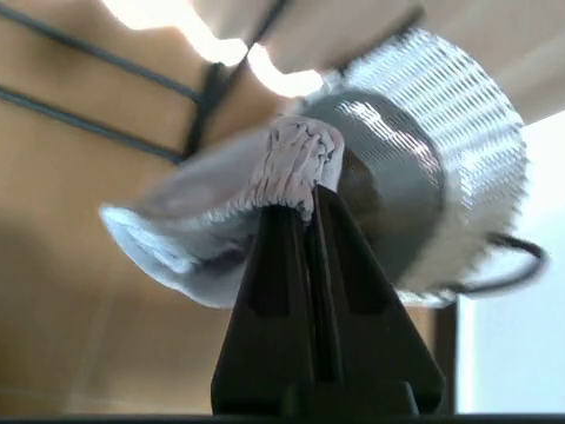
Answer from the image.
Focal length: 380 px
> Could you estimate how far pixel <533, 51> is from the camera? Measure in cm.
Approx. 76.3 cm
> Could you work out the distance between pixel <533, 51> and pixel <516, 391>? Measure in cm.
Approx. 71.0 cm
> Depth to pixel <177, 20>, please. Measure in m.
Approx. 0.785 m
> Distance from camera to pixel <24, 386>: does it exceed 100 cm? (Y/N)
N
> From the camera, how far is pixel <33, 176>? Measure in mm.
Approx. 621 mm
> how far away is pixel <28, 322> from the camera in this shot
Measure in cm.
Approx. 58.6 cm
